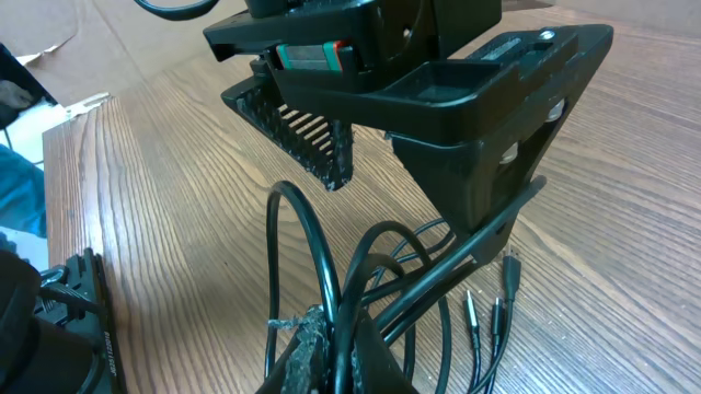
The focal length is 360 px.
> what is distance between the surface at [112, 192] and the surface at [323, 27]
51.9cm
> what is distance between the surface at [274, 154] and the surface at [273, 56]
36.9cm
> what is distance between the surface at [633, 180] and the surface at [423, 90]
35.6cm
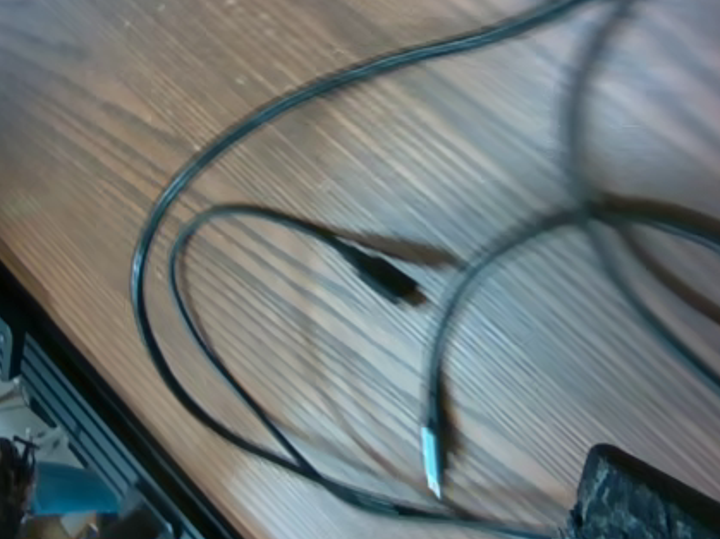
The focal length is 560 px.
> what is distance between the surface at [490, 24] and the surface at [712, 50]
5.6cm
> what is distance between the surface at [561, 172] and the surface at [684, 344]
6.2cm
> what is distance between the surface at [284, 436] and the surface at [246, 48]
18.8cm
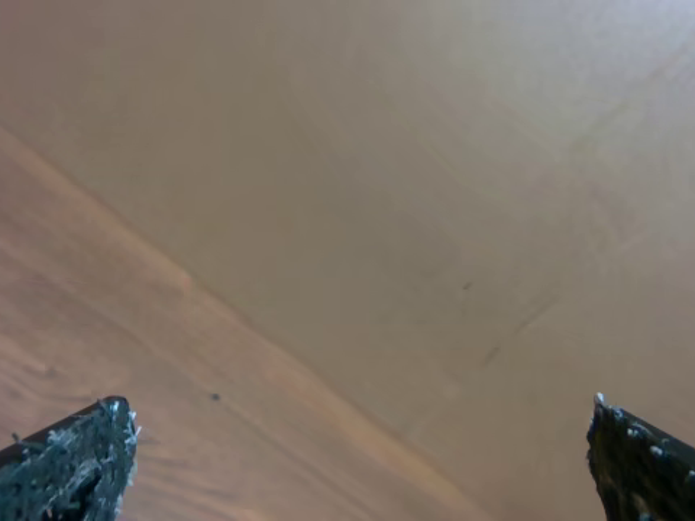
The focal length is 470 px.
> what is distance between the surface at [29, 468] and the surface at [519, 458]
73.9cm
> what is distance between the surface at [64, 291] and the surface at [439, 58]
46.3cm
> what is distance between the surface at [393, 308] and the surface at [62, 100]
47.8cm
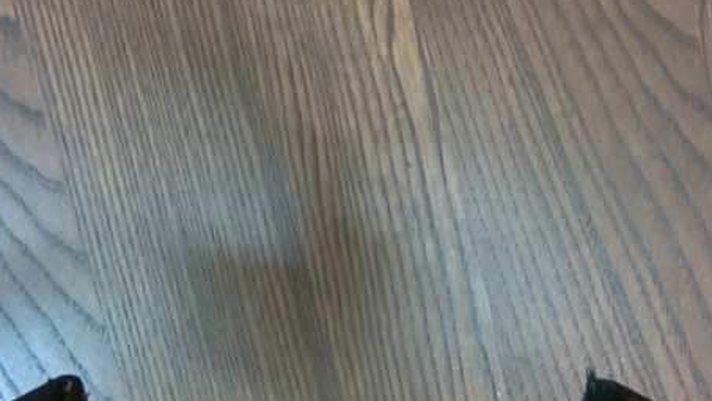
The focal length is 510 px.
> what is distance between the surface at [499, 246] and the surface at [101, 93]
18.6cm
> what is distance between the surface at [348, 386] and the surface at [412, 114]
12.5cm
> what is distance between the surface at [225, 332] and the surface at [629, 224]
19.0cm
